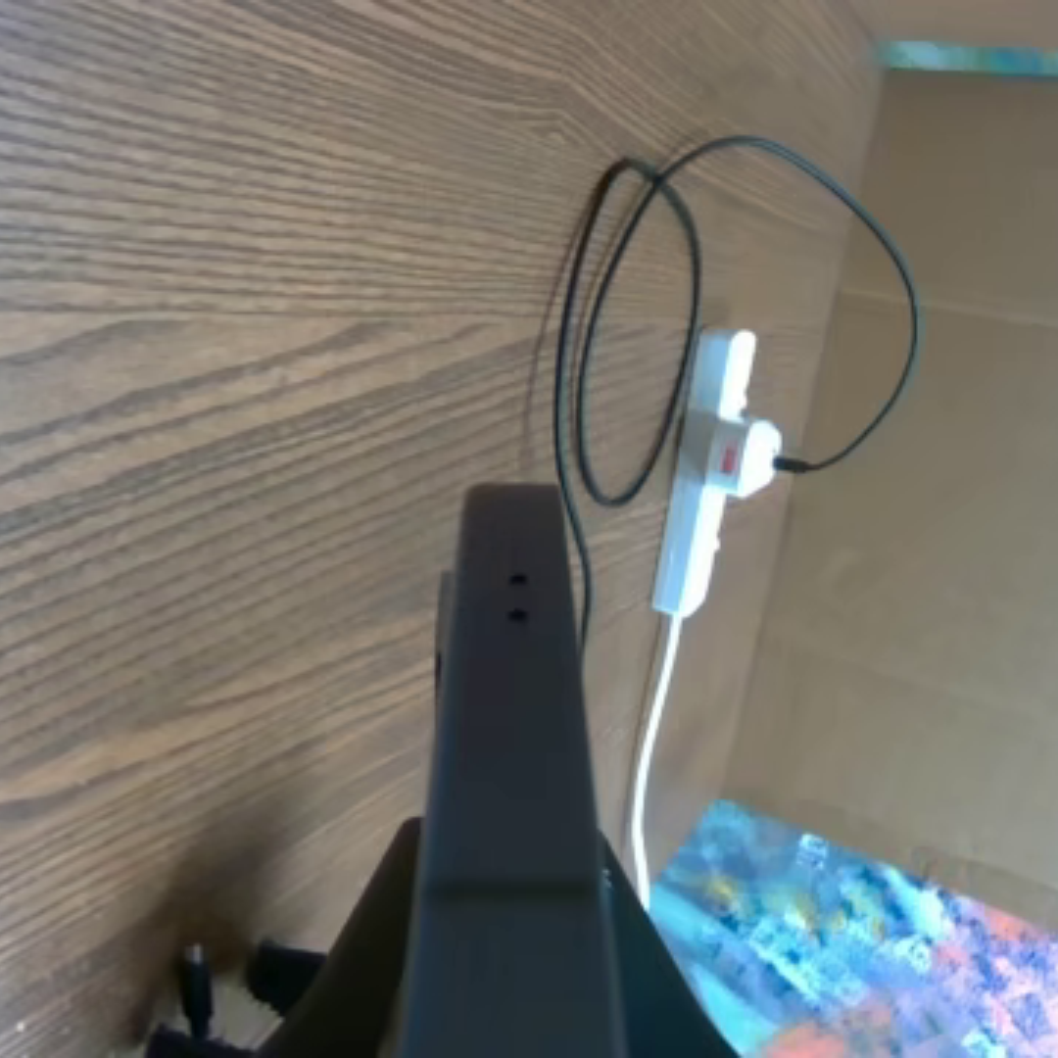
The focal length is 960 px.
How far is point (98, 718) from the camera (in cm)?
27.5
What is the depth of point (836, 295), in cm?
97.3
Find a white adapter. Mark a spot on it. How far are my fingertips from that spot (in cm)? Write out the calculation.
Where the fingertips would meet: pixel (508, 868), depth ≈ 9.5 cm
White adapter: pixel (727, 451), depth ≈ 63.5 cm
Forward = object depth − fingertip depth = 63.5 − 9.5 = 54.0 cm
Right of the fingertips ≈ 14.0 cm
Down from the fingertips ≈ -8.7 cm
Distance = √(forward² + right² + down²) = √(54.0² + 14.0² + (-8.7)²) = 56.5 cm
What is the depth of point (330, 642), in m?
0.37
